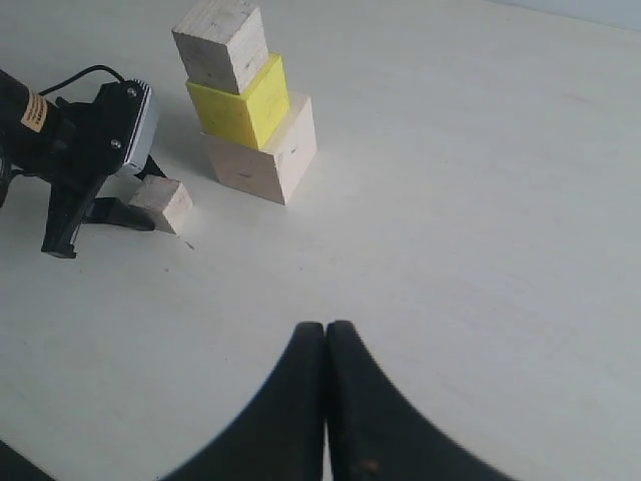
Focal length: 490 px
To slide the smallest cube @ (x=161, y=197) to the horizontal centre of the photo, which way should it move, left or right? right
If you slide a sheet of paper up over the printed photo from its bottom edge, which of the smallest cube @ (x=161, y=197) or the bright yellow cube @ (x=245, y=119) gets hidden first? the smallest cube
